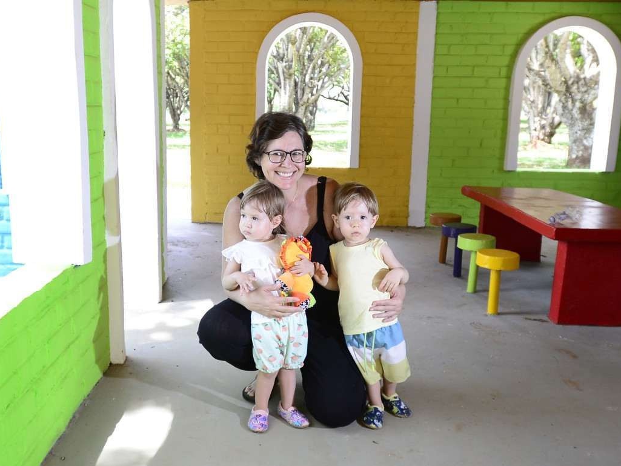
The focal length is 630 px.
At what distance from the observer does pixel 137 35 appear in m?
4.49

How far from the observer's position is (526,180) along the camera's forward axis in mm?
8206

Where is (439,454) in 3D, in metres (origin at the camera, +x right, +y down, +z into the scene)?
(0.56, 0.97, 2.75)

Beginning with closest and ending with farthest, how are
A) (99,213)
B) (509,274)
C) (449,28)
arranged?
(99,213), (509,274), (449,28)

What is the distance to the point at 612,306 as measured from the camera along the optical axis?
14.9 ft

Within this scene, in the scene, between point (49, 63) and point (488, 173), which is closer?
point (49, 63)

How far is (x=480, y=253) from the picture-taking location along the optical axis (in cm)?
486

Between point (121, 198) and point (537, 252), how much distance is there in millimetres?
4216

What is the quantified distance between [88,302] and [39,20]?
4.41 ft

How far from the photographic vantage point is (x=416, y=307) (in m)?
4.88

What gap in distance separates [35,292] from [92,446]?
759 mm

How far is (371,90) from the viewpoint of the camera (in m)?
7.95

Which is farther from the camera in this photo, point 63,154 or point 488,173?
point 488,173

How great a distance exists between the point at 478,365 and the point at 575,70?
650 inches

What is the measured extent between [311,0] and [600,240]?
487 cm

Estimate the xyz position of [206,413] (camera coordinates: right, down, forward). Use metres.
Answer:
(-0.51, 0.88, 3.04)

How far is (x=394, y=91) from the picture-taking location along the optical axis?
7978 millimetres

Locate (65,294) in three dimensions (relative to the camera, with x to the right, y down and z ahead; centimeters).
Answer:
(-109, 27, 277)

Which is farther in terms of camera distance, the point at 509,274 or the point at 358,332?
the point at 509,274

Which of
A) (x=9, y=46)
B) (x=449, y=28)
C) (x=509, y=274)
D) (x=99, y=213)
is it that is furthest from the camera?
(x=449, y=28)

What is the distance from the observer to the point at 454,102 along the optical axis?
8062mm

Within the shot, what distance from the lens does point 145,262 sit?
4.72m

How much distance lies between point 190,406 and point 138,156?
2.19 metres
